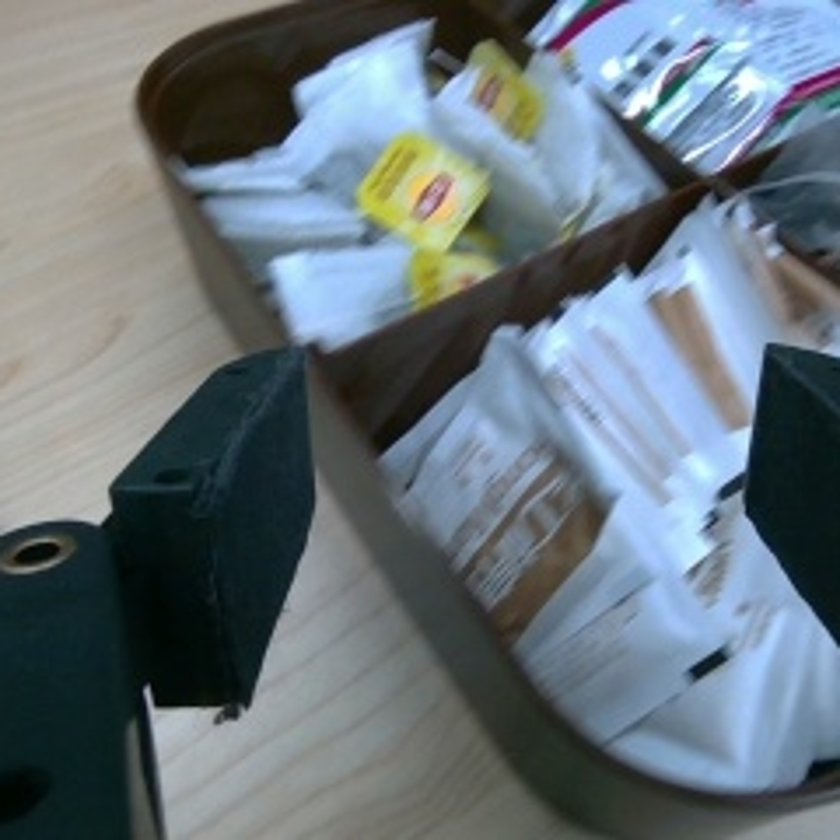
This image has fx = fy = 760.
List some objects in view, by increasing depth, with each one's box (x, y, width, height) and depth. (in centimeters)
clear plastic packet: [270, 242, 143, 108], 19.1 cm
yellow tea bag tag: [410, 248, 90, 64], 20.2 cm
yellow tea bag tag: [357, 133, 129, 119], 21.5 cm
yellow tea bag tag: [469, 42, 73, 98], 24.0 cm

